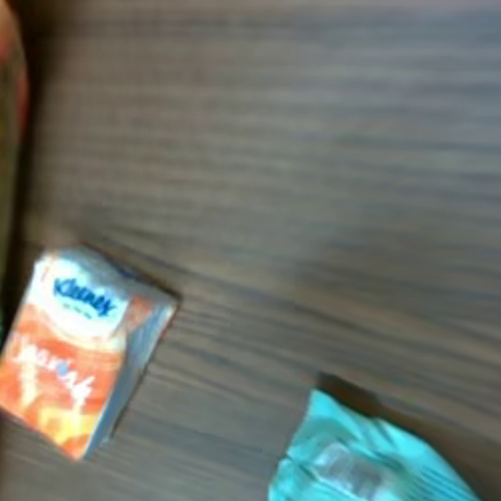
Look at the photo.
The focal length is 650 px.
**Question:** To tow the orange package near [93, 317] further from the centre of the photo, which side of it should the rope be tied to, left or right?
**Answer:** left

**Question:** Which side of centre would the orange package appear on in a copy of this photo wrongly mirrored left-to-right twice, left or right?
**Answer:** left

